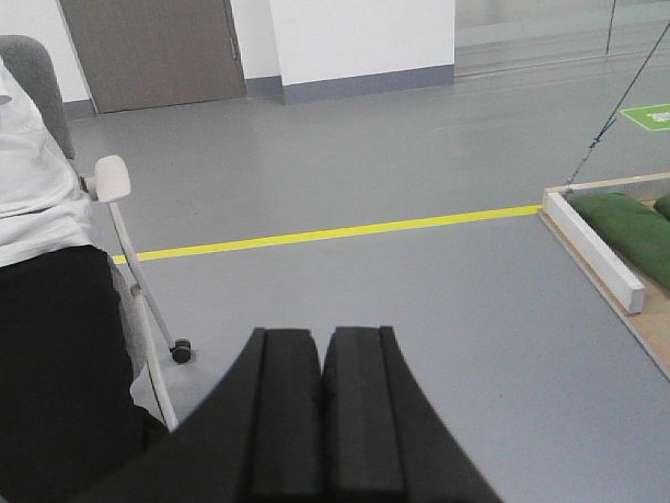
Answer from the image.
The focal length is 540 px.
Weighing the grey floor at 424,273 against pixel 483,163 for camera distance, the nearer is the grey floor at 424,273.
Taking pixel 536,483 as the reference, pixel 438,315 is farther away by 0.41 metres.
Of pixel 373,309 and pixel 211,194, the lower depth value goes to pixel 373,309.
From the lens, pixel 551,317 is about 1.41 metres away.
